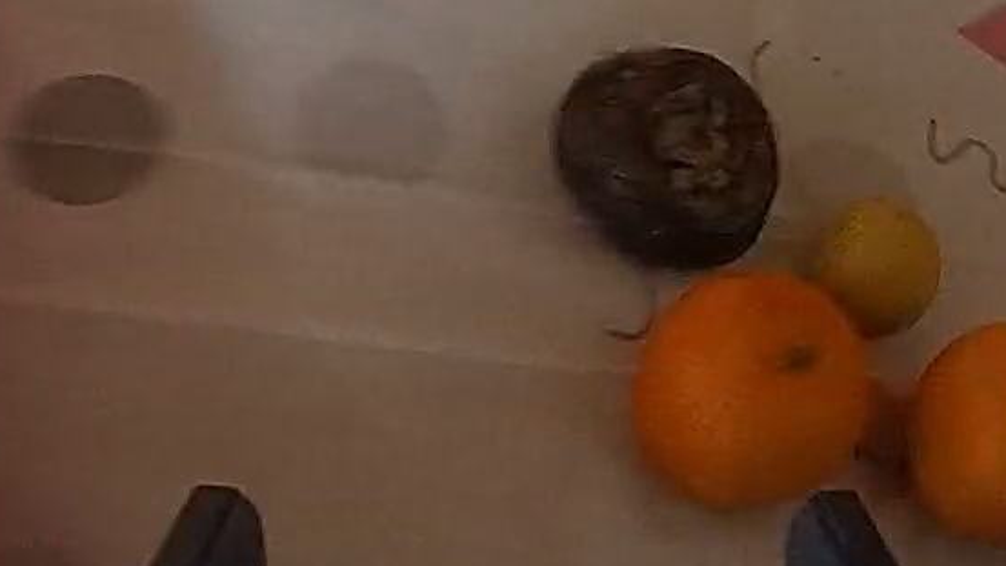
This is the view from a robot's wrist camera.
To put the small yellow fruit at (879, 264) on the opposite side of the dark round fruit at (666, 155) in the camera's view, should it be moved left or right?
left
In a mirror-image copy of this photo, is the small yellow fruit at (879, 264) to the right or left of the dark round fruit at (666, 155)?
left
